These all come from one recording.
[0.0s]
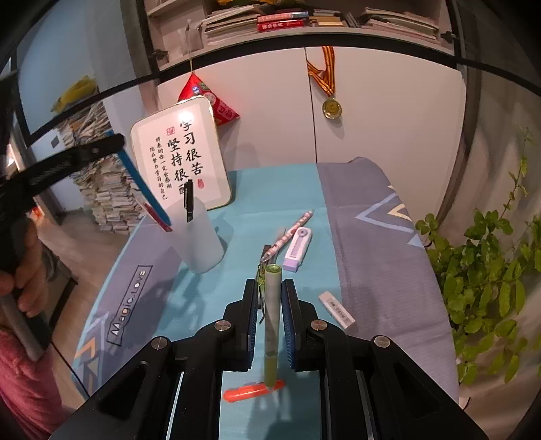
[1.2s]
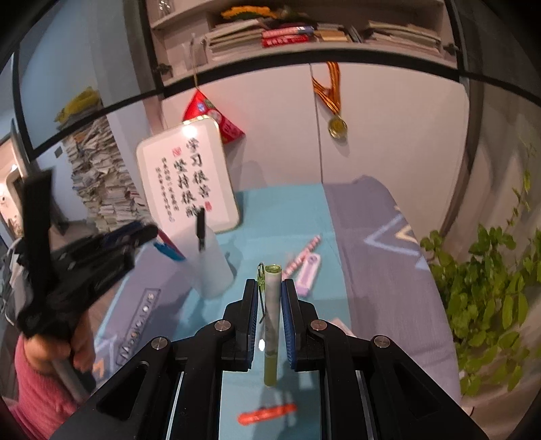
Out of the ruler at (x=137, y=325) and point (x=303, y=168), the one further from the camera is point (x=303, y=168).
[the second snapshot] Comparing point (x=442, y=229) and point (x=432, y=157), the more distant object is point (x=442, y=229).
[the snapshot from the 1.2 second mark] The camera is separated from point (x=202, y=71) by 0.50 metres.
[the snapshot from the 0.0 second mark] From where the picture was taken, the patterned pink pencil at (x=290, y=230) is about 0.32 metres away.
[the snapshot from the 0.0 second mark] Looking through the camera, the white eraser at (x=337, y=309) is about 0.22 metres away.
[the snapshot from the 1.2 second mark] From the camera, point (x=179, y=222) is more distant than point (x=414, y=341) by 0.22 metres.
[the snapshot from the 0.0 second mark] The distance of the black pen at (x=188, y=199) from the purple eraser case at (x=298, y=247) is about 0.17 metres.
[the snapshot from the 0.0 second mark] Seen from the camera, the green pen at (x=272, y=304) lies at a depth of 0.12 metres.
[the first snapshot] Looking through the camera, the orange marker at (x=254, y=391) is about 0.17 metres away.
